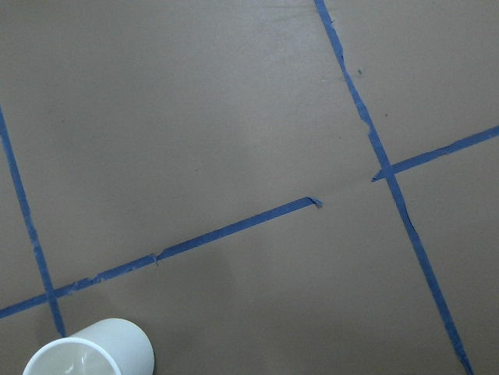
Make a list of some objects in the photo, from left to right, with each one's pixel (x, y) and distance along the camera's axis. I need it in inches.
- white cup: [113, 346]; 12.7 in
- blue tape: [425, 264]; 14.6 in

